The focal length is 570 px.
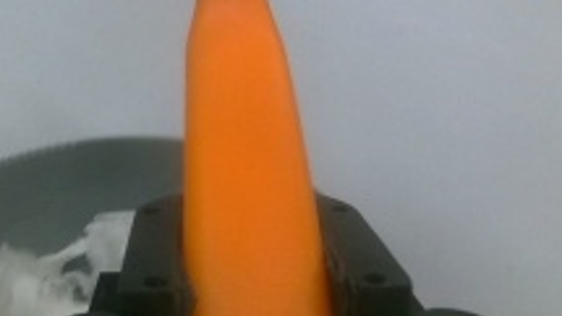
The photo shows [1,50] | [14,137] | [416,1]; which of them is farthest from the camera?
[416,1]

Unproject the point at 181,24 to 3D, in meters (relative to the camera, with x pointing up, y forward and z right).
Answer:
(0.072, 0.311, -0.054)

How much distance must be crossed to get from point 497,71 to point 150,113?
16.7 centimetres

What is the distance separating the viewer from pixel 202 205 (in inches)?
3.93

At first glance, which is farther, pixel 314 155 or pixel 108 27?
pixel 108 27

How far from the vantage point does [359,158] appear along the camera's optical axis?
0.245 metres

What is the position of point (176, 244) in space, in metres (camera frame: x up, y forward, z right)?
(-0.014, 0.090, -0.017)

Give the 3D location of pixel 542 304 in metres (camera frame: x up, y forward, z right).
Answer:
(-0.049, 0.199, 0.085)

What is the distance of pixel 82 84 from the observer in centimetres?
26.7

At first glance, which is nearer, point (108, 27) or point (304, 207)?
point (304, 207)

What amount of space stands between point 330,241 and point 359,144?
0.160 m

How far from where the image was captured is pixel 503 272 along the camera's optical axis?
0.680 ft

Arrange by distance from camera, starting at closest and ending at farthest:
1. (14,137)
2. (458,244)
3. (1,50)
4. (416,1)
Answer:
1. (458,244)
2. (14,137)
3. (1,50)
4. (416,1)

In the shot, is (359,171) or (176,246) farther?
(359,171)

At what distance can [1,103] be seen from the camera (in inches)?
9.99

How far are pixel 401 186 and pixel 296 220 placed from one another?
144 mm

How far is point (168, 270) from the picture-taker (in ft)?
0.263

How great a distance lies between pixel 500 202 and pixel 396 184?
3.9 cm

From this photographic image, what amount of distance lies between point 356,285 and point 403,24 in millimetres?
265

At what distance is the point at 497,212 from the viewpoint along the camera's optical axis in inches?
8.97

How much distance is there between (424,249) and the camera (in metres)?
0.212

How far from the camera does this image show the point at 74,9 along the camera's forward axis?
0.317 m

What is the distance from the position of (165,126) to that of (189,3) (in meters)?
0.106
